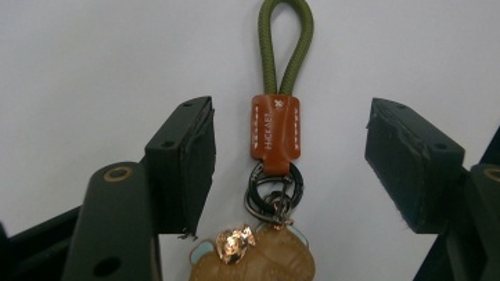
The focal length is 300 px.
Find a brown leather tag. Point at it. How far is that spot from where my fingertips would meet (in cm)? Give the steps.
Where the fingertips would meet: pixel (286, 111), depth ≈ 10.8 cm
Brown leather tag: pixel (276, 146), depth ≈ 15.2 cm
Forward = object depth - fingertip depth = 15.2 - 10.8 = 4.4 cm
Right of the fingertips ≈ -0.3 cm
Down from the fingertips ≈ 1.5 cm
Straight-line distance = sqrt(forward^2 + right^2 + down^2) = sqrt(4.4^2 + (-0.3)^2 + 1.5^2) = 4.7 cm
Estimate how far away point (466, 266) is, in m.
0.066
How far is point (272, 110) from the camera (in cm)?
15.5
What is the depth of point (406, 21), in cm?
19.0
